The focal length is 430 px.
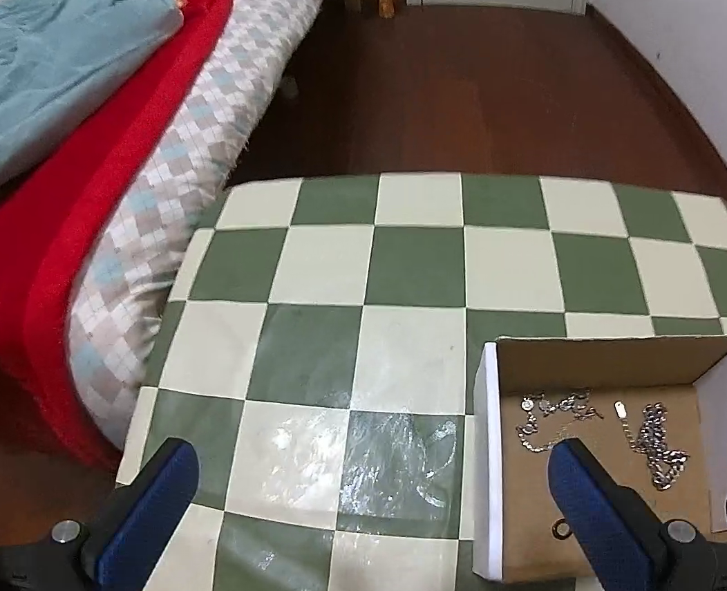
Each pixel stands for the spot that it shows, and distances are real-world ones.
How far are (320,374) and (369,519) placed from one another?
0.103 meters

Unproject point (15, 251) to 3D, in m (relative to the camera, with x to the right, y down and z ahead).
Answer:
(-0.368, -0.051, 0.335)

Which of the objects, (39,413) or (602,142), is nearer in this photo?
(39,413)

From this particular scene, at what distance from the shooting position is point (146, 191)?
404 mm

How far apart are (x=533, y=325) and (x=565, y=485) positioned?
0.671 ft

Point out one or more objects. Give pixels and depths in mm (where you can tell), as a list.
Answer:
- thin chain (547, 413)
- thick chain (654, 448)
- box (489, 456): 176 mm

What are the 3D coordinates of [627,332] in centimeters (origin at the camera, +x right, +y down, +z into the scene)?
(19.6, 2.5, 26.9)

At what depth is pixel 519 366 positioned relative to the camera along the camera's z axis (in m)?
0.227

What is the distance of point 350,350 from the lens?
0.293 m

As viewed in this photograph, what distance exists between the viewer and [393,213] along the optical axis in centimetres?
35.8

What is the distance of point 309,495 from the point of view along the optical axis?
0.240m

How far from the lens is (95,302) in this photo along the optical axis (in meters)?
0.326

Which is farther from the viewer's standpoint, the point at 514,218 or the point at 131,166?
the point at 131,166

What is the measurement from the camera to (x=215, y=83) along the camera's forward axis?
53.8cm

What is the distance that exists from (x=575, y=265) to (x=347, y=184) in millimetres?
214

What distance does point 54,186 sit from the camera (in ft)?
1.279

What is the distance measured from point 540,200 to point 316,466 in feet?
0.937

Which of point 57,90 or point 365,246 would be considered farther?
point 57,90
